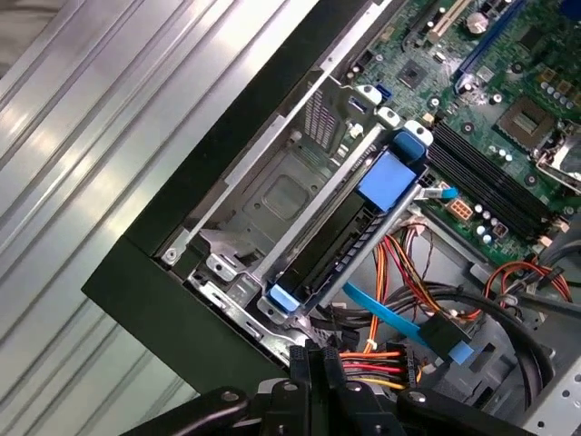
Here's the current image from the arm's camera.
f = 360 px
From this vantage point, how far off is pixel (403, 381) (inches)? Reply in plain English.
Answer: It's 7.0 inches away.
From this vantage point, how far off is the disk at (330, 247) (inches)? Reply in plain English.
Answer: It's 7.8 inches away.
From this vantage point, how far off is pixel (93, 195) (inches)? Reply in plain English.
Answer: It's 14.3 inches away.
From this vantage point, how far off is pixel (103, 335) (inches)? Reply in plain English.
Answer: It's 14.2 inches away.
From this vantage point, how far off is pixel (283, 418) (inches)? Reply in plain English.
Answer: It's 3.4 inches away.
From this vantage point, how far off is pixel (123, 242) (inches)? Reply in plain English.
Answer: It's 7.1 inches away.
